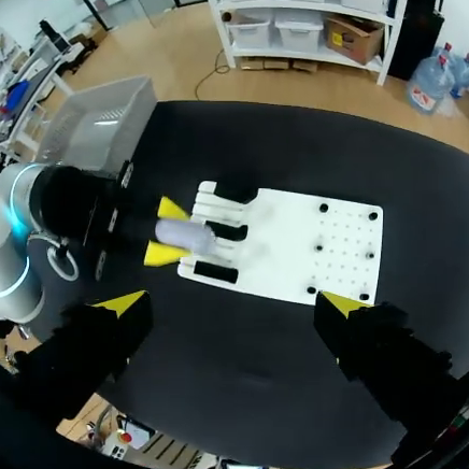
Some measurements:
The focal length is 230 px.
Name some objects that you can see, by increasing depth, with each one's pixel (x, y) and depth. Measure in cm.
white perforated board: [295, 243], 31.5 cm
gray plastic crate: [100, 128], 48.9 cm
white storage bin: [253, 31], 115.4 cm
white shelf: [276, 50], 126.8 cm
brown cardboard box: [311, 67], 132.0 cm
brown cardboard box: [269, 64], 139.6 cm
brown cardboard box: [245, 64], 144.2 cm

